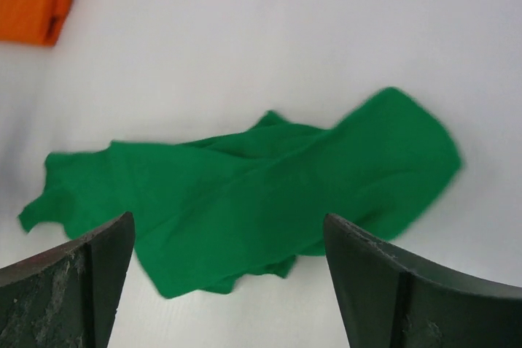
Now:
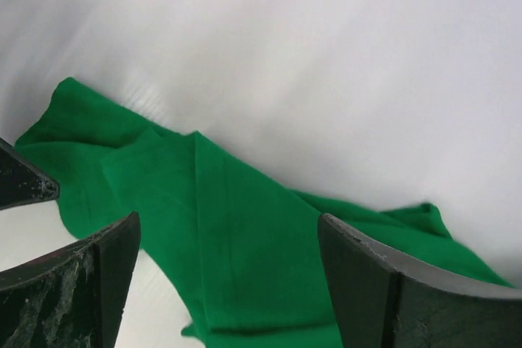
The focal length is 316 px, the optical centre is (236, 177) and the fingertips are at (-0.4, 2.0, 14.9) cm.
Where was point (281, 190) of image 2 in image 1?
[172, 147]
